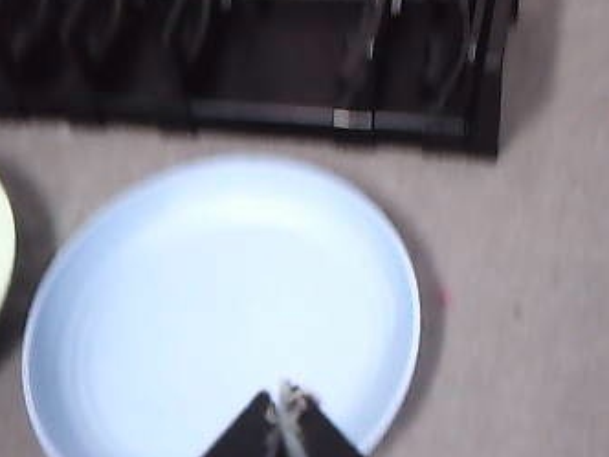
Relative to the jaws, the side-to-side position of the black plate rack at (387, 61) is six centimetres to the right.
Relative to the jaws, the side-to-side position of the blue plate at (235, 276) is three centimetres to the left.
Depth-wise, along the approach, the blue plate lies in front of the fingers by twenty-nine centimetres.
